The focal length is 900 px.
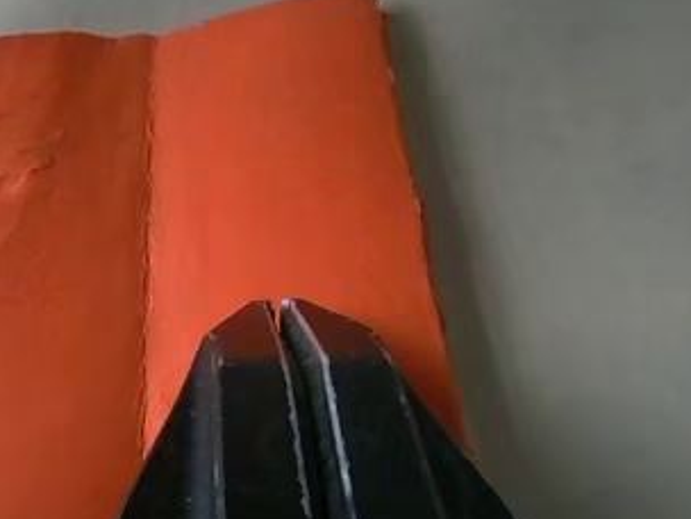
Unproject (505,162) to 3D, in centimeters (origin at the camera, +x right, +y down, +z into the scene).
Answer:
(2.0, -1.3, 12.2)

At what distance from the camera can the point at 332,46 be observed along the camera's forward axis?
123mm

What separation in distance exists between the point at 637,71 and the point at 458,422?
5.7 cm

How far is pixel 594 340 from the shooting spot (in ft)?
0.35

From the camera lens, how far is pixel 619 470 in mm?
100

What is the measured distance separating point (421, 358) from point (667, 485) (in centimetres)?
2.8

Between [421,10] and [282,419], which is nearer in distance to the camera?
[282,419]

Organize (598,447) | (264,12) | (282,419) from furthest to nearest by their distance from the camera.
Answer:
(264,12) → (598,447) → (282,419)

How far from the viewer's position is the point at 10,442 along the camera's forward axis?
0.329 ft

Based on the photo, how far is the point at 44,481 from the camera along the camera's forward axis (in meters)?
0.10

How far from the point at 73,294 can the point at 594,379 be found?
6.3 cm

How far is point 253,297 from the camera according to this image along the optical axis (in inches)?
4.16

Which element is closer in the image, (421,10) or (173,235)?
(173,235)

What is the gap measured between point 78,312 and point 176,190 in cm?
2.1

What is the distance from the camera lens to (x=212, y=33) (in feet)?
0.43

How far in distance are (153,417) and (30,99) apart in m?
0.06

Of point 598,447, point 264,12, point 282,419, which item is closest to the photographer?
point 282,419

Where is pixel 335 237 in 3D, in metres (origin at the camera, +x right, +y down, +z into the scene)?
(-0.002, -0.003, 0.109)

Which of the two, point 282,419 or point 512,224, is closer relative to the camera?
point 282,419

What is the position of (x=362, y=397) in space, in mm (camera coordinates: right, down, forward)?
(1, 11, 72)

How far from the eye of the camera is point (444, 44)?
13.4 centimetres

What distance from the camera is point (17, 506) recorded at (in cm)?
9.6

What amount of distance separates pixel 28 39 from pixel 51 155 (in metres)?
0.03
